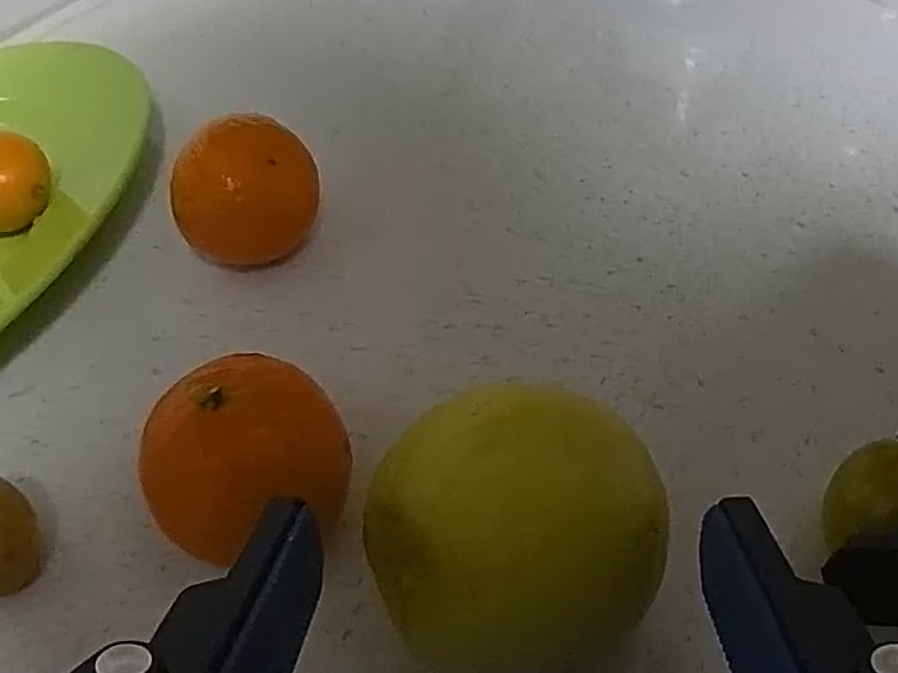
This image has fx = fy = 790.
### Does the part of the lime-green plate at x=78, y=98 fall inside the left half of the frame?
yes

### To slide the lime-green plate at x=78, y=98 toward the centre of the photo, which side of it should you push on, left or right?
left

